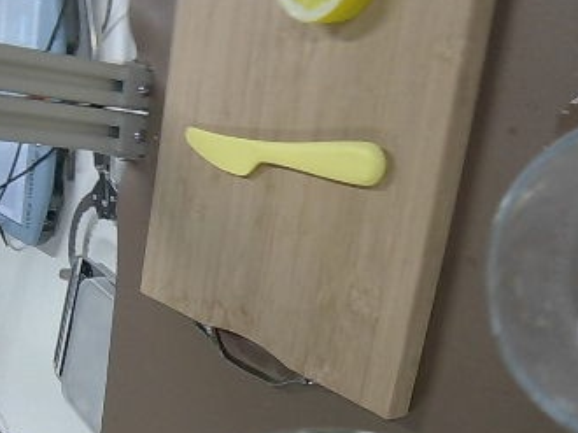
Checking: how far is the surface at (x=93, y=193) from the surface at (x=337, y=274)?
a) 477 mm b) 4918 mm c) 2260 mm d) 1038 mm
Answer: a
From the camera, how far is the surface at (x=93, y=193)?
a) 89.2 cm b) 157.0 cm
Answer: a
